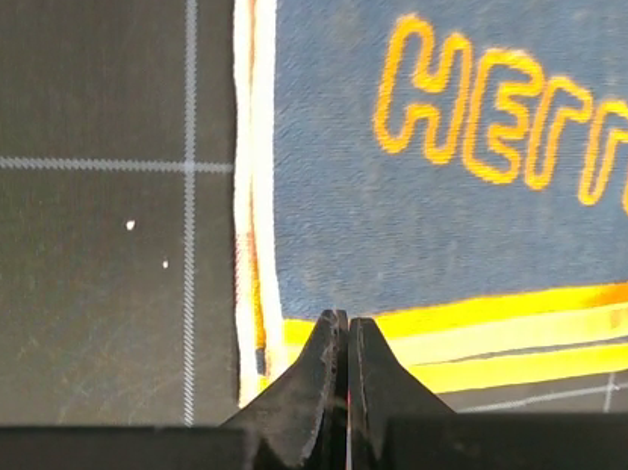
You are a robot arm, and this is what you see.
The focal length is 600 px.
Question: From the camera's point of view, is the point at (304, 18) or the point at (264, 463) farther away?
A: the point at (304, 18)
B: the point at (264, 463)
Answer: A

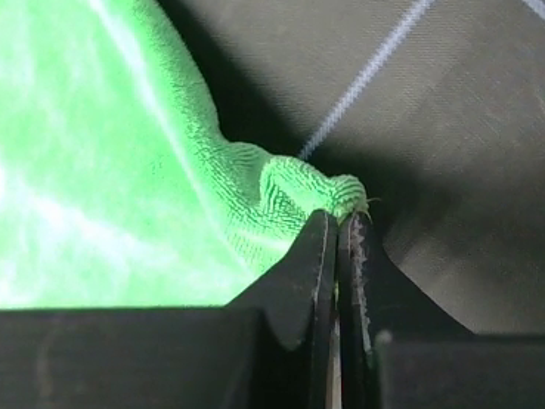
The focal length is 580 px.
Question: From the camera's point of view, is the point at (129, 194) or the point at (508, 154) farther away?
A: the point at (129, 194)
B: the point at (508, 154)
Answer: A

